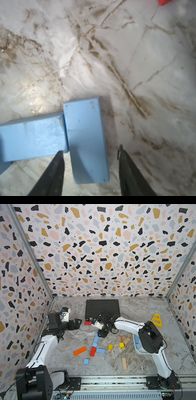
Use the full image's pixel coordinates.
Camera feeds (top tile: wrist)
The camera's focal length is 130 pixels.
shift to point the gripper at the small matte light-blue block located at (x=83, y=125) ... Left by 7 mm, up by 18 mm
the small matte light-blue block located at (x=83, y=125) range from camera ... 98 mm
